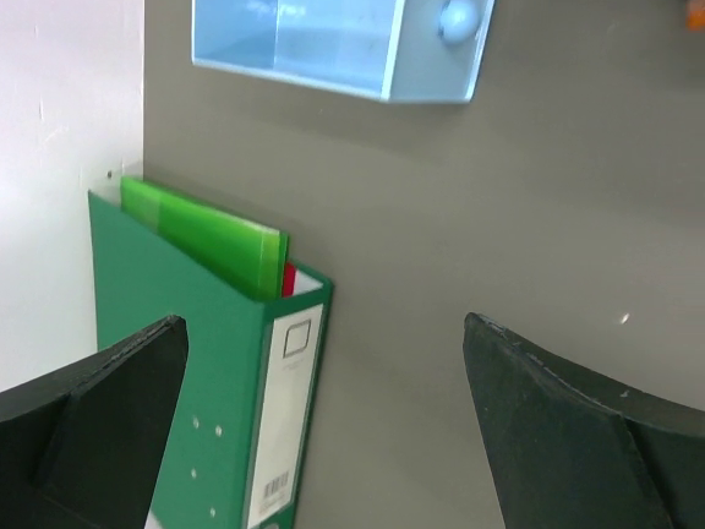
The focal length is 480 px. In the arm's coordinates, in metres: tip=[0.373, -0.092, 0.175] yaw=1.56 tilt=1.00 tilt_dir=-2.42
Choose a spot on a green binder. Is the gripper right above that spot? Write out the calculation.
Green binder: pixel (224, 501)
Spot straight below the gripper: (534, 264)
Gap right in the picture ≈ -0.187 m
Gap up in the picture ≈ -0.201 m
Picture right, in the arm's axes = (cos(yaw), sin(yaw)) = (cos(1.56), sin(1.56)) = (0.011, 1.000)
Picture up, in the arm's axes = (-sin(yaw), cos(yaw)) = (-1.000, 0.011)
Move = gap right × picture right + gap up × picture up = -0.187 × (0.011, 1.000) + (-0.201) × (-1.000, 0.011) = (0.199, -0.189) m
Goal = tip + move = (0.373, -0.092) + (0.199, -0.189) = (0.572, -0.281) m
Length of the move = √(0.199² + (-0.189)²) = 0.274 m
Lined up (within 0.02 m)? 0.274 ≥ 0.02, so no
